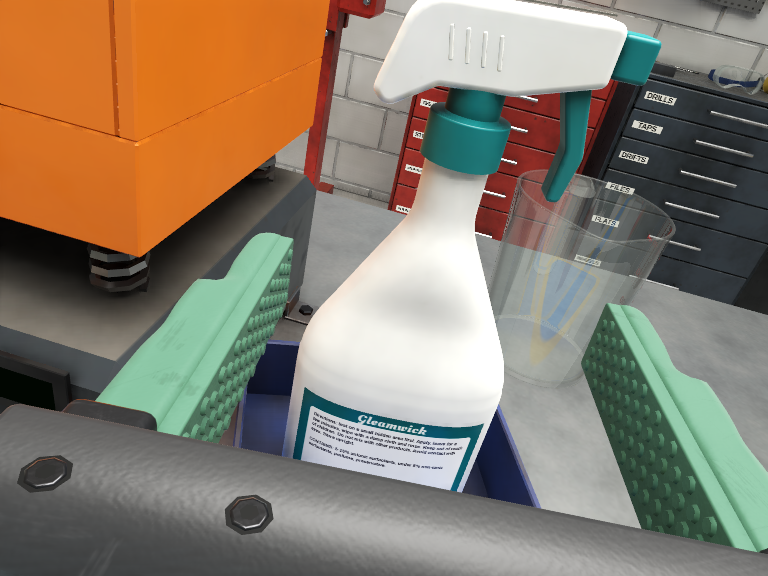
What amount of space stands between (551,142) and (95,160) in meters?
2.05

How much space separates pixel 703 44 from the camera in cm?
225.9

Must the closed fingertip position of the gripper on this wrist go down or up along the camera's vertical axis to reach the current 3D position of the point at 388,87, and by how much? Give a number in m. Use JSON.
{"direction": "up", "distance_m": 0.078}

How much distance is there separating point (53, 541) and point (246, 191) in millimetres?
374

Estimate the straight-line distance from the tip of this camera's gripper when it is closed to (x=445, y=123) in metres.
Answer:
0.09

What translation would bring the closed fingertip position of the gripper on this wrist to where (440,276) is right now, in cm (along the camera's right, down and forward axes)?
(0.9, -0.9, 9.1)

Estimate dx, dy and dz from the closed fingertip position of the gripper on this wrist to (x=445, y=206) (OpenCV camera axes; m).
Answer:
(0.010, -0.037, 0.081)

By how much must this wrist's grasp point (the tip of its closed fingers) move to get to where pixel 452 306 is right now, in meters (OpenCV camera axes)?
(0.015, 0.004, 0.099)

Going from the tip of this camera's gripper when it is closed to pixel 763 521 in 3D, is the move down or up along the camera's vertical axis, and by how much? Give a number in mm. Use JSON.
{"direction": "down", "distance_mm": 32}

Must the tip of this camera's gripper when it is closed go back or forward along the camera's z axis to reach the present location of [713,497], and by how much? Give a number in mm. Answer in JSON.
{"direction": "back", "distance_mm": 61}

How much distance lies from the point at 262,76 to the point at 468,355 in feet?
0.61

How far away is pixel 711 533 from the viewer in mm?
88

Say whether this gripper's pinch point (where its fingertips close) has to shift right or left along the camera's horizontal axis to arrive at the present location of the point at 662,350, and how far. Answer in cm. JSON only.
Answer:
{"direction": "right", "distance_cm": 4.8}

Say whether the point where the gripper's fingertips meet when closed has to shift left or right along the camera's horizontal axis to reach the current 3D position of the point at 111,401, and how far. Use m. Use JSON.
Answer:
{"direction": "left", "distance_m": 0.056}

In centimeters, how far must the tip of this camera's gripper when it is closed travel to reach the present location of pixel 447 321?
10.4

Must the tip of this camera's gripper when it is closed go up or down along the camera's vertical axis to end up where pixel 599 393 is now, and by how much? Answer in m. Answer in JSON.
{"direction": "down", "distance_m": 0.022}

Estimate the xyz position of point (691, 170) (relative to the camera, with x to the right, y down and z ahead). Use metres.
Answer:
(1.088, -0.416, 2.027)

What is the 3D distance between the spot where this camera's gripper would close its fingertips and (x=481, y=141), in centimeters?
9.0

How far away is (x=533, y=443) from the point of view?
0.41 meters

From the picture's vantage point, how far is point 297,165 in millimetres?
2870
